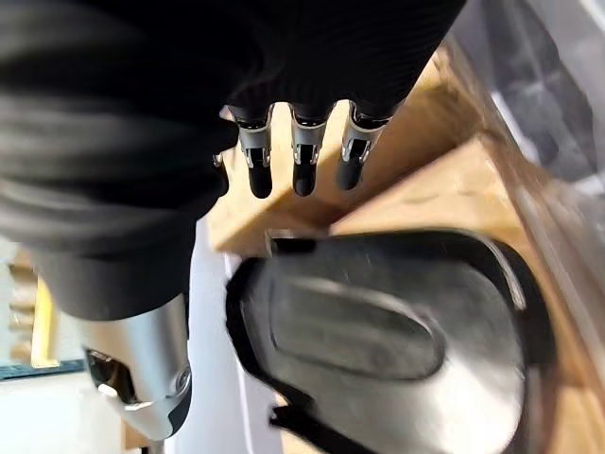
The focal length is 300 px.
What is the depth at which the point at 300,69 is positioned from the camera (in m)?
0.07

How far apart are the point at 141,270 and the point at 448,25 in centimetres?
8.7

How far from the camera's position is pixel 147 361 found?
76 mm

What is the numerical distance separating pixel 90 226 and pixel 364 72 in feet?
0.24

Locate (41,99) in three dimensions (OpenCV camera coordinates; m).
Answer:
(-0.035, -0.020, 0.043)

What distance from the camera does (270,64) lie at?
0.06 m

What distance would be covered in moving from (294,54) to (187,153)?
34 mm

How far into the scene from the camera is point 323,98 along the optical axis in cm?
8.6

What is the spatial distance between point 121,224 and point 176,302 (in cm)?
2.7

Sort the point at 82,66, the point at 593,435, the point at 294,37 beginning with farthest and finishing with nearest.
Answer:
the point at 593,435, the point at 294,37, the point at 82,66

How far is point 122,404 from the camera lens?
0.08 meters

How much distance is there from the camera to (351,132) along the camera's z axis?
5.67 inches

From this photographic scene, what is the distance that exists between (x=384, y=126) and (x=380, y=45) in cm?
6.9

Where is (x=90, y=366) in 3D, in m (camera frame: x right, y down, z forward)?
(-0.050, 0.032, 0.076)

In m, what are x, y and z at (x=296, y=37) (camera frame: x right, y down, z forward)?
(0.002, -0.042, 0.061)

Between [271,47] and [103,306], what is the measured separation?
6.3 centimetres

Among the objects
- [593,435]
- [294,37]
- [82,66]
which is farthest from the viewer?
[593,435]

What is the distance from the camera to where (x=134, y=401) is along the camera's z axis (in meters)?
0.08

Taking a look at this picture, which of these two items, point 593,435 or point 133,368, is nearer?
point 133,368

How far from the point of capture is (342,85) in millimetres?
81

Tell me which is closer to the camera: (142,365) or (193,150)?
(193,150)

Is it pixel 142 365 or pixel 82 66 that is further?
pixel 142 365

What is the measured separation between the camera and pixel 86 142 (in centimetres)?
4.6
